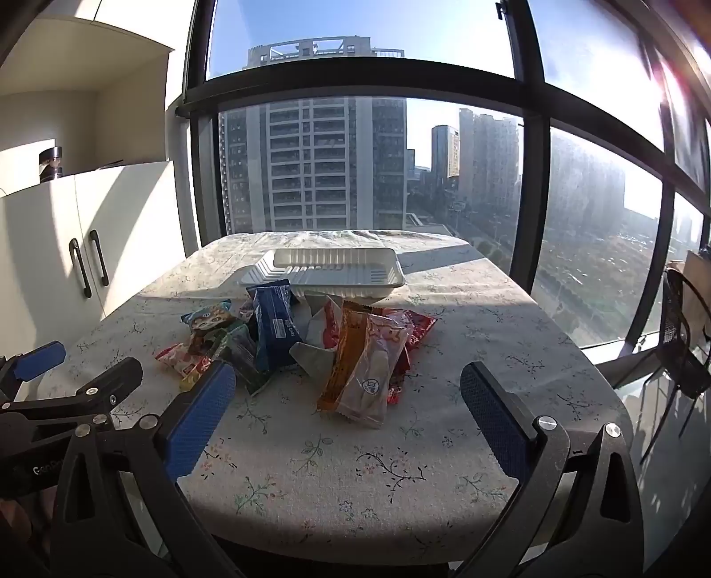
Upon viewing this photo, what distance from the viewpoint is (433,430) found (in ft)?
0.68

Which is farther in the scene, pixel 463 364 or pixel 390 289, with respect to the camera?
pixel 390 289

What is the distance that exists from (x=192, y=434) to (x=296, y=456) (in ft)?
0.49

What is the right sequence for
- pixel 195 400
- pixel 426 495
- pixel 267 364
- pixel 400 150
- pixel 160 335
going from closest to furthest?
pixel 195 400 < pixel 426 495 < pixel 267 364 < pixel 160 335 < pixel 400 150

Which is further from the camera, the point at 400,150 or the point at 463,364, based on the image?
the point at 400,150

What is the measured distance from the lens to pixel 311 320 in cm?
34.9

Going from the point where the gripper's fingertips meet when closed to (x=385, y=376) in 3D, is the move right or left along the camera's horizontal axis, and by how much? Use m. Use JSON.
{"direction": "right", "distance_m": 0.033}

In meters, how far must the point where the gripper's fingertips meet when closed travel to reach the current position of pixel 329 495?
0.12

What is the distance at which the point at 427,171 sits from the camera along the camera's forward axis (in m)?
0.81

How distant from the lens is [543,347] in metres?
0.29

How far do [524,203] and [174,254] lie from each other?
1.17 m

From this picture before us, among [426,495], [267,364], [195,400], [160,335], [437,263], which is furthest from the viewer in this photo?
[437,263]

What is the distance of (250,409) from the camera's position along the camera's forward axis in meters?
0.23

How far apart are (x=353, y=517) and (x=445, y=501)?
0.216 feet

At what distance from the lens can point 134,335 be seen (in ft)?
1.08

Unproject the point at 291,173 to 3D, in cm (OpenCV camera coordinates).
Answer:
(-18.3, -36.6, 83.8)

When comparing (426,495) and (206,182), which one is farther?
(206,182)

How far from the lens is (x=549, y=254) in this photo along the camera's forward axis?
820mm

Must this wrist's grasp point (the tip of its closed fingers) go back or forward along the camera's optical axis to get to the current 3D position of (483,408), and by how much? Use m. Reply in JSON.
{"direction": "back", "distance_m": 0.048}

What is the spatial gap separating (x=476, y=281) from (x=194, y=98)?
988mm

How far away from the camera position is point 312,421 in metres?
0.22

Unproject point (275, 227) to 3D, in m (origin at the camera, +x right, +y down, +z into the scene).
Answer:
(-0.248, -0.200, 0.913)

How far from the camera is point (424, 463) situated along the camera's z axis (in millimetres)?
178

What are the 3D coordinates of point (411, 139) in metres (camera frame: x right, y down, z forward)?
(0.202, -0.461, 0.770)

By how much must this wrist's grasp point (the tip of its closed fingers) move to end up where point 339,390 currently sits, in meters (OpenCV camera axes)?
(-0.008, 0.056, 0.102)

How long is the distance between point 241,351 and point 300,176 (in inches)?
28.18

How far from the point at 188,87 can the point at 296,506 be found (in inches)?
43.59
